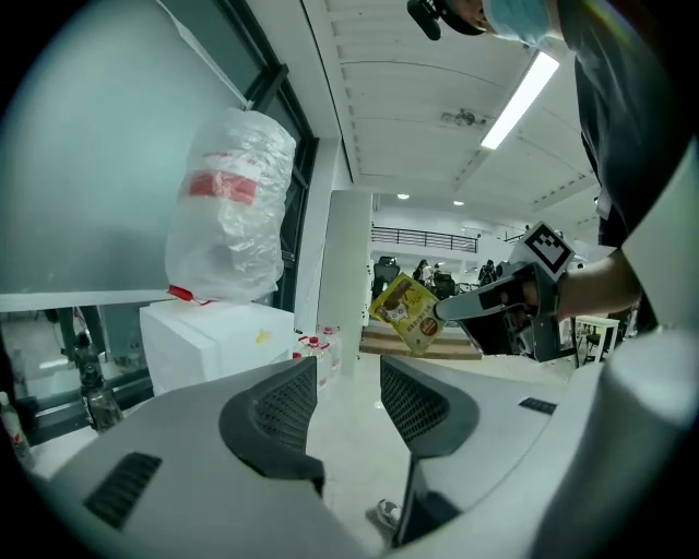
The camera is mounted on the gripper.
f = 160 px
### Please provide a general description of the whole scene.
The photo shows a bright indoor space with a white ceiling, strip lighting and a railing in the background. A person wearing a face mask and dark clothing stands on the right, while a white box and a large plastic-wrapped object are on the left. The jaws of a gripper occupy the lower part of the view.

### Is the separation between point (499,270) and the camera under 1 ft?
Yep

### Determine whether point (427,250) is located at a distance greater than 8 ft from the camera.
Yep

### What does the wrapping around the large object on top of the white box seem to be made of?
The wrapping seems to be made of thin, translucent plastic.

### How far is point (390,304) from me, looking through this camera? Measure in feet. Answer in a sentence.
The picture puts point (390,304) at a depth of 0.7 ft.

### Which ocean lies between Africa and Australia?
The Indian Ocean lies between Africa and Australia.

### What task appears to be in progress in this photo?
A person appears to be using a hand-held gripper to hold up a yellow packet.

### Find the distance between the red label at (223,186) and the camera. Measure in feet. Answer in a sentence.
The scene depth at the red label at (223,186) is 0.8 ft.

